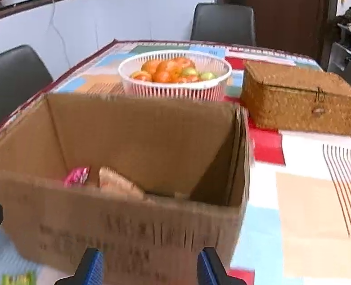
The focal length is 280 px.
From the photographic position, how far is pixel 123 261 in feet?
0.69

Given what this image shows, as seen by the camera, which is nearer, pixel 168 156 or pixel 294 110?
pixel 168 156

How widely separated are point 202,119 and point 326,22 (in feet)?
7.32

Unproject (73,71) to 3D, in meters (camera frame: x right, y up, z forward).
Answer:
(-0.323, 0.238, 0.834)

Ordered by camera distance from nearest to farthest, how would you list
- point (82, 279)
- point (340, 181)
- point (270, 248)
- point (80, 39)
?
point (82, 279)
point (270, 248)
point (340, 181)
point (80, 39)

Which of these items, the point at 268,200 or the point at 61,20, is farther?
the point at 61,20

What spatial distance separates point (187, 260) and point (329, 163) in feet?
1.20

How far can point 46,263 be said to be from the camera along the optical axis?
259 mm

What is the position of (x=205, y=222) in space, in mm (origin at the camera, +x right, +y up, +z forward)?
(18, -47, 159)

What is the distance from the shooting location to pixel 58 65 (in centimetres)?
151.9

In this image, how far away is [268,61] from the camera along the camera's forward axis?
0.93 m

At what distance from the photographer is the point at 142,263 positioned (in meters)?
0.20

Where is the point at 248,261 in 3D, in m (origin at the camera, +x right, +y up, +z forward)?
(0.084, -0.131, 0.284)

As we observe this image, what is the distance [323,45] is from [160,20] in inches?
52.60

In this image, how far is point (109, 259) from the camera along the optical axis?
21.4 cm

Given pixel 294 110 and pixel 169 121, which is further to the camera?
pixel 294 110

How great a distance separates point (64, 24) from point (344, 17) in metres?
1.98

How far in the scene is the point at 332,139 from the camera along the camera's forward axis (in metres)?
0.51

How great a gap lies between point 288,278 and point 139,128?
237 millimetres

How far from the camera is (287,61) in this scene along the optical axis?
952 mm

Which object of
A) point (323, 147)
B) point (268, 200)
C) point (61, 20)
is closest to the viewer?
point (268, 200)

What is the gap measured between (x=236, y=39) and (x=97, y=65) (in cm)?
97.6

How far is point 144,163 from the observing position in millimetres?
333
